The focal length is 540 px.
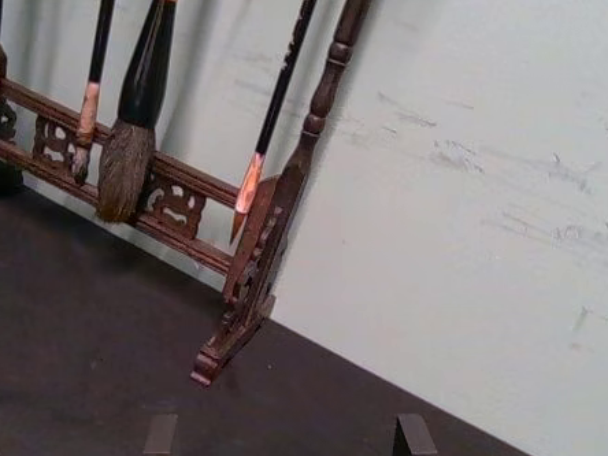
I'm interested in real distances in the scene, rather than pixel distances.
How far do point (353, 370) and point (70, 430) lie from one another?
7.93 inches

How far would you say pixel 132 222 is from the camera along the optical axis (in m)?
0.36

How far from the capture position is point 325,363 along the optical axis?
15.23 inches

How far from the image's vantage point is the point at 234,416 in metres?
0.31

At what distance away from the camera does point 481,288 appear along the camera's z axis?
353 millimetres

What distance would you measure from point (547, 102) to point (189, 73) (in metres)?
0.23

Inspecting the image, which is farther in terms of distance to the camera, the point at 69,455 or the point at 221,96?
the point at 221,96

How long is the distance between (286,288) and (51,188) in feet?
0.76

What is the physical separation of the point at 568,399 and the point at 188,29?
0.35m

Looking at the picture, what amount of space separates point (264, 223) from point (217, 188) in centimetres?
4.1

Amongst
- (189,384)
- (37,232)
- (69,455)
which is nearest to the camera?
(69,455)

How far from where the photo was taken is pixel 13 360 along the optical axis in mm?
288

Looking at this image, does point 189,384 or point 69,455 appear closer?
point 69,455

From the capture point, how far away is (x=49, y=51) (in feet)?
1.40

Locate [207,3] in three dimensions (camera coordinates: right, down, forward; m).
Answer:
(-0.065, -0.151, 0.366)

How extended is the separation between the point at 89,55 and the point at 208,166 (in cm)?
13.2

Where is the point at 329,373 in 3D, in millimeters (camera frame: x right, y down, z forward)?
(17, 103, 378)

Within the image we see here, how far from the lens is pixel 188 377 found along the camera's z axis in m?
0.33

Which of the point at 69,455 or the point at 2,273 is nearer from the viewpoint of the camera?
the point at 69,455

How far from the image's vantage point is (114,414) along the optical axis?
0.28 metres

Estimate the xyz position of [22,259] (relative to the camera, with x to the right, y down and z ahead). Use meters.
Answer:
(-0.204, 0.023, 0.374)

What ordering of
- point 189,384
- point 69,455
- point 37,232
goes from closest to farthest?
point 69,455
point 189,384
point 37,232

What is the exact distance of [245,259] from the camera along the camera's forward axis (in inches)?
12.76
